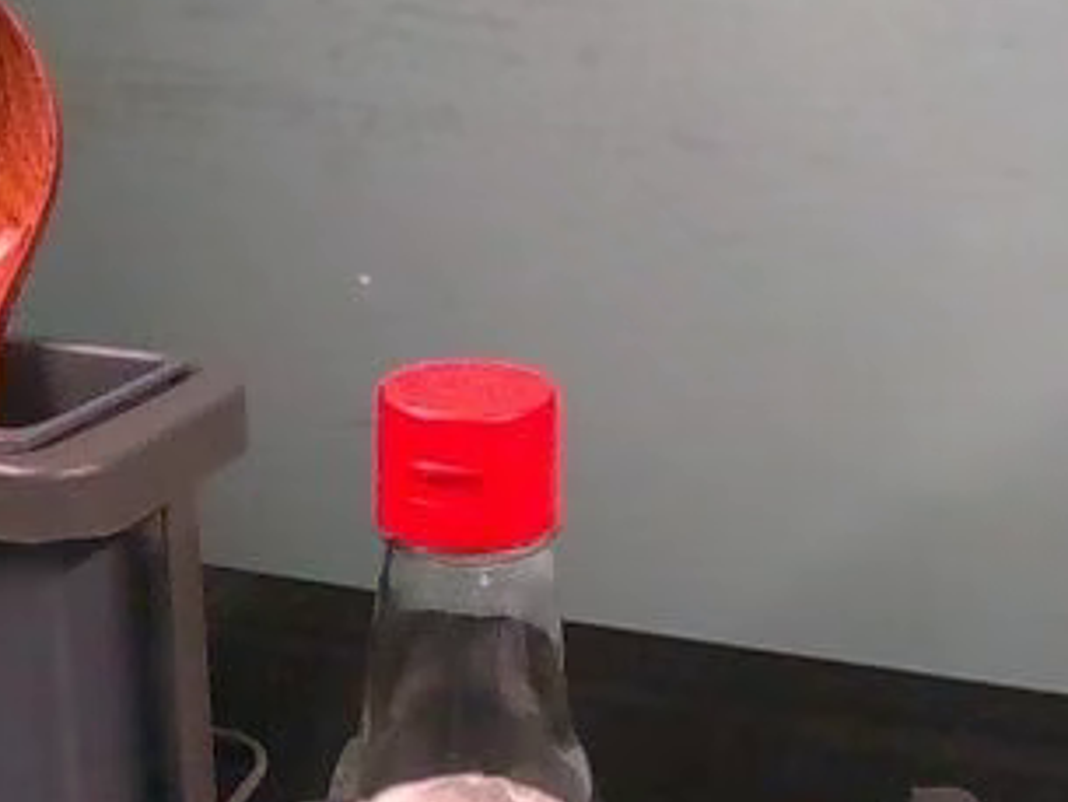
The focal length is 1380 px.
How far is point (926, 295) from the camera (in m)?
0.734
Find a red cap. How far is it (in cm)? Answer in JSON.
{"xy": [463, 425], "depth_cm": 20.3}
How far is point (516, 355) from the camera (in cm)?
80.4
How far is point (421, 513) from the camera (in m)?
0.210
